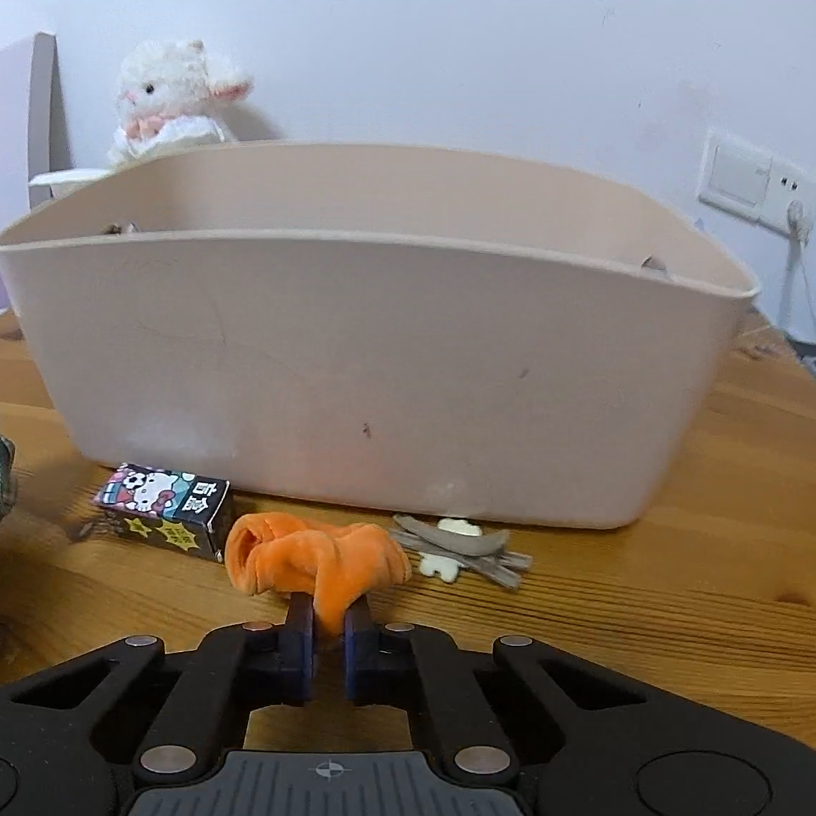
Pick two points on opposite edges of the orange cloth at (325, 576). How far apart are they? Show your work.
True size ≈ 4.9 cm
Opposite edges: (225, 564), (392, 584)
Size in the image = √((392 − 225)² + (584 − 564)²) = 168 px
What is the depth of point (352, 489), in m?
0.20
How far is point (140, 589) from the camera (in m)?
0.20
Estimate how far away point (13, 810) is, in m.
0.04
